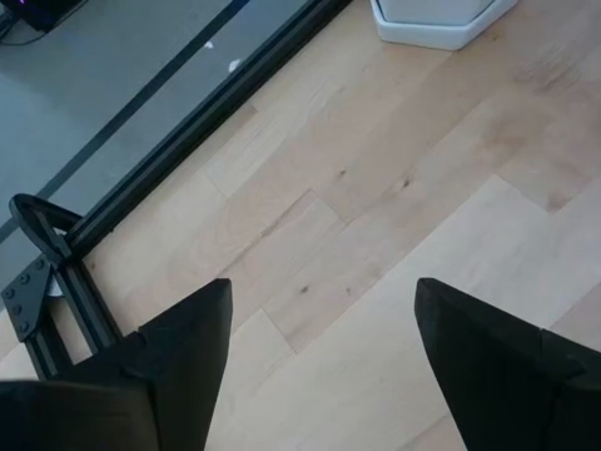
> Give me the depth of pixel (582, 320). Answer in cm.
25.1 cm
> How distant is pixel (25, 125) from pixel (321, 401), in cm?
210.0 cm
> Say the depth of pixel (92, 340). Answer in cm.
33.1 cm
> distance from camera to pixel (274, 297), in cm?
31.7 cm
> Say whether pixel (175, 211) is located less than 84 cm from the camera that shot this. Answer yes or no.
yes
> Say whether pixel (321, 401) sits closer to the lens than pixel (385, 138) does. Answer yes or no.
yes
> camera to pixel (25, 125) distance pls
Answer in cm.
183.3 cm
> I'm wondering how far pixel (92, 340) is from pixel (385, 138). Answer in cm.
29.3 cm
